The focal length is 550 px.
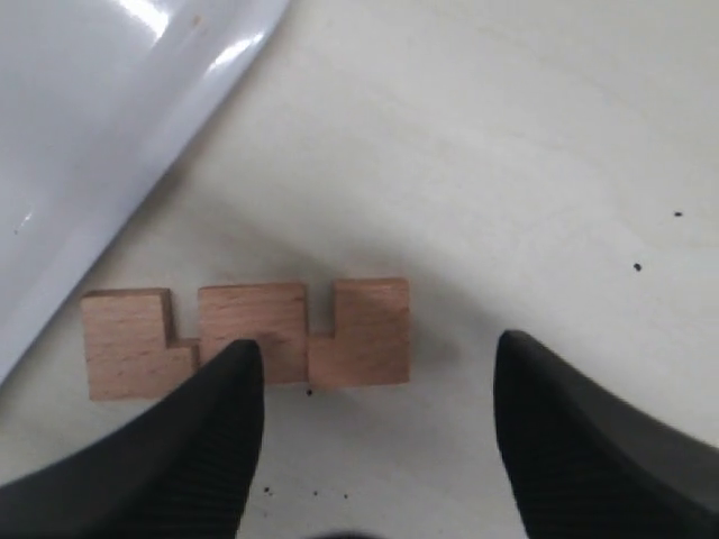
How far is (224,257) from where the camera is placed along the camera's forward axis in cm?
13.2

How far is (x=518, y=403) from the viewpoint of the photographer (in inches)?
4.06

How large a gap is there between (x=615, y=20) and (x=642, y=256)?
0.057 metres

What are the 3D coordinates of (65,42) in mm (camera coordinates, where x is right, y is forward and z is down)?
(-63, 121, -44)

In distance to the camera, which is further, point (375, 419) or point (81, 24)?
point (375, 419)

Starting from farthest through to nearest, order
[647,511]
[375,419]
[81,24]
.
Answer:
1. [375,419]
2. [81,24]
3. [647,511]

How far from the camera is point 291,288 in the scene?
0.131m

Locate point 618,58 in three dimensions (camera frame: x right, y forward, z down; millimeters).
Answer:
(61, 132, -44)

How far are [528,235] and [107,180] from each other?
9.9 centimetres

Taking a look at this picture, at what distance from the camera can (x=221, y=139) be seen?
0.417 feet

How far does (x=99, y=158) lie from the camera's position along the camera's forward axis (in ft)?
0.406

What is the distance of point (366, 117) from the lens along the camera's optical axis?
129 millimetres

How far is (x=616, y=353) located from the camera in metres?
0.144

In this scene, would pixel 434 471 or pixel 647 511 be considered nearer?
pixel 647 511

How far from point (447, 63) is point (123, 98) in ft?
0.241

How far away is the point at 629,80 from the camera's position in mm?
133

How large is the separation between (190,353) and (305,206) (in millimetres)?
44

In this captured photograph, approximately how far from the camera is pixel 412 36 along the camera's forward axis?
127mm

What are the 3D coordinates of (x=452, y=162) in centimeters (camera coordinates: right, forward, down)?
(2.3, 13.3, -2.0)

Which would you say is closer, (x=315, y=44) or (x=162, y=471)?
(x=162, y=471)

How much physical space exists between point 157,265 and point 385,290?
54 mm

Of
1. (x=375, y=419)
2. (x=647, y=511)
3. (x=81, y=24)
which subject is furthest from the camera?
(x=375, y=419)
